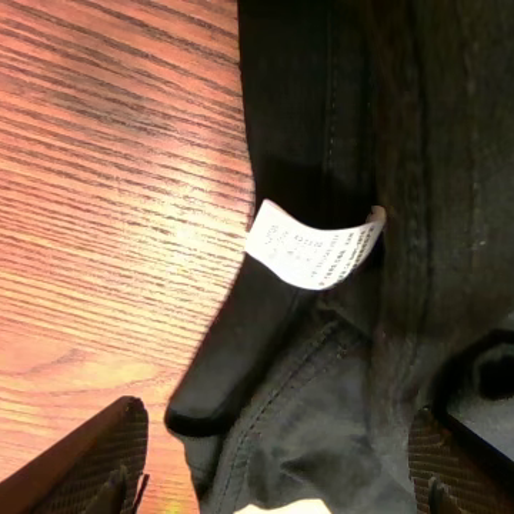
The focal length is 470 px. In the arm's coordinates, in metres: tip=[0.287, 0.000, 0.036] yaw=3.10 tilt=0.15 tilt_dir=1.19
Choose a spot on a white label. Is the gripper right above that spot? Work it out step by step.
White label: pixel (313, 256)
Going straight down, the gripper lands at: (287, 290)
Error right in the image ≈ 0.006 m
Error up in the image ≈ 0.018 m
Image right, in the arm's axes = (cos(yaw), sin(yaw)) = (cos(3.10), sin(3.10)) = (-0.999, 0.042)
Image up, in the arm's axes = (-sin(yaw), cos(yaw)) = (-0.042, -0.999)
Move = error right × image right + error up × image up = 0.006 × (-0.999, 0.042) + 0.018 × (-0.042, -0.999) = (-0.007, -0.018) m
New position = tip + move = (0.287, 0.000) + (-0.007, -0.018) = (0.280, -0.018) m
Length of the move = √((-0.007)² + (-0.018)²) = 0.019 m
Lined up (within 0.02 m)? 0.019 < 0.02, so yes
